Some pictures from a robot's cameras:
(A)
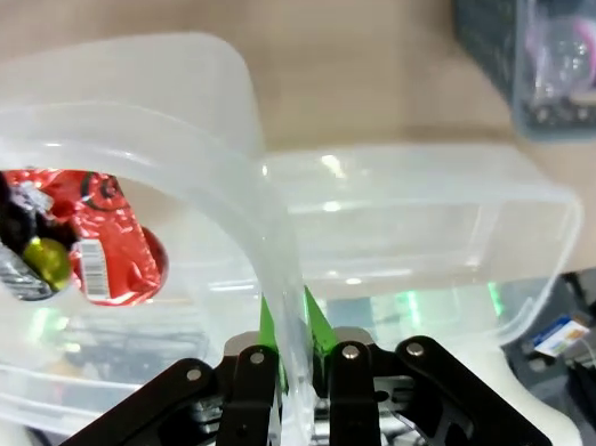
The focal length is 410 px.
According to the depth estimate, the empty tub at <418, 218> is 40.8 cm from the camera.
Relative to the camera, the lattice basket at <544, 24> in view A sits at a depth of 21.6 cm.
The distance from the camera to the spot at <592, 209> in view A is 40.7 cm.
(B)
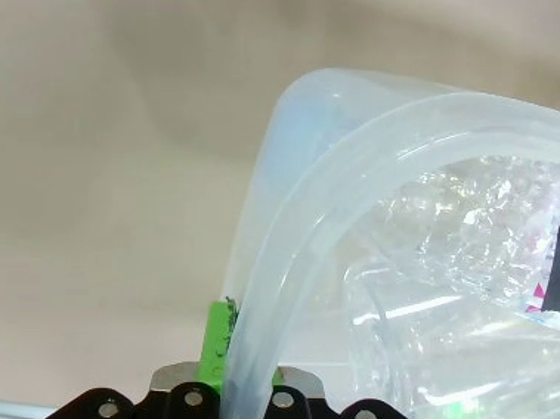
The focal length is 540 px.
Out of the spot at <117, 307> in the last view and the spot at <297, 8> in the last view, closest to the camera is the spot at <297, 8> in the last view.
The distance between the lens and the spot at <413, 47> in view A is 29.3 cm.
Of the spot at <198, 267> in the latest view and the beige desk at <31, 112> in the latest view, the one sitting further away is the spot at <198, 267> in the latest view.
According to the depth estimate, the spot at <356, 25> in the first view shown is 28.2 cm from the camera.
